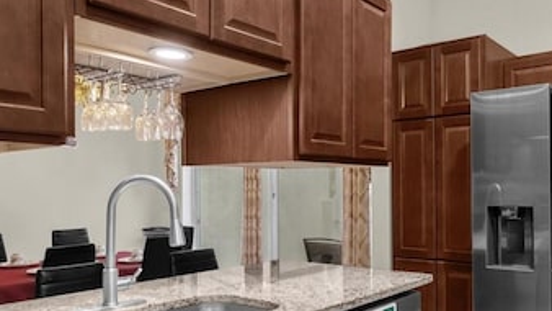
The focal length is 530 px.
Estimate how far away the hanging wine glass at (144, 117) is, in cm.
236.7
